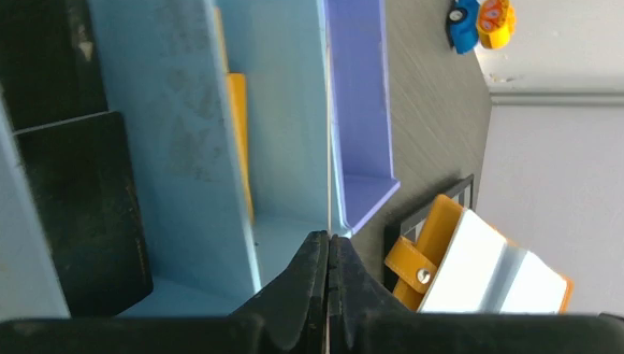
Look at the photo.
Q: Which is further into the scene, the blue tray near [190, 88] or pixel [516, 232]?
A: pixel [516, 232]
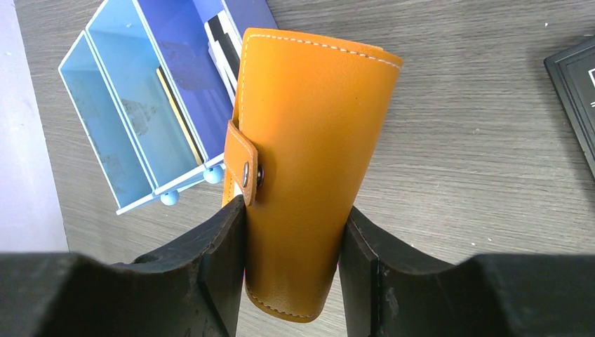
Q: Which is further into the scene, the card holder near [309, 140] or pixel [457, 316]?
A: card holder near [309, 140]
